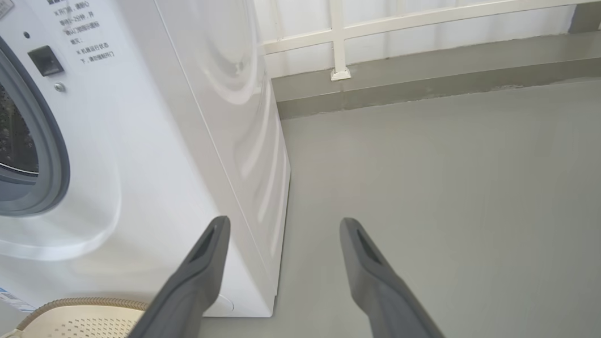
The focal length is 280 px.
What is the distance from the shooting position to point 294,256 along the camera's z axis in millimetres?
531

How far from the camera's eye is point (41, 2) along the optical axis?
165mm

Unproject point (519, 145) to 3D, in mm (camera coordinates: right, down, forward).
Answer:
(512, -54, 678)

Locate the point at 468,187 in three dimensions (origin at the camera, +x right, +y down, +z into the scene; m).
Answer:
(0.348, 0.039, 0.599)

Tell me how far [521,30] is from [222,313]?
1.245 m

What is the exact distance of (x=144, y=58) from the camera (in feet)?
0.629

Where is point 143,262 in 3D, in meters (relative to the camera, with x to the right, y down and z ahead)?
(-0.208, 0.125, 0.345)

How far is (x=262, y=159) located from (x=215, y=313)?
0.860 feet

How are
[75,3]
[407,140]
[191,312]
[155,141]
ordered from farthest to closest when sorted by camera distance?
[407,140], [155,141], [75,3], [191,312]

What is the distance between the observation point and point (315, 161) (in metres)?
0.761

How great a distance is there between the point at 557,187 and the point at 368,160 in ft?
1.211

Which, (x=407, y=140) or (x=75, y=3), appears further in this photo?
(x=407, y=140)

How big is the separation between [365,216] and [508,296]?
0.253 meters

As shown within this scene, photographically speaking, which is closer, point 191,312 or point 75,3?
point 191,312

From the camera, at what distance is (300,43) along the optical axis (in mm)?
903

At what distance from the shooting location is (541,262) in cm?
44.1

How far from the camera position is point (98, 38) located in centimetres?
17.9

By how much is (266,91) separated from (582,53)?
0.981 m

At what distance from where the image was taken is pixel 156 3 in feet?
0.682

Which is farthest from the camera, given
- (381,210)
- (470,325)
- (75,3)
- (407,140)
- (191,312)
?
(407,140)

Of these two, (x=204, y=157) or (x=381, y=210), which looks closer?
(x=204, y=157)

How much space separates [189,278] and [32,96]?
282 mm

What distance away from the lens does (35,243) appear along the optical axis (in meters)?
0.366
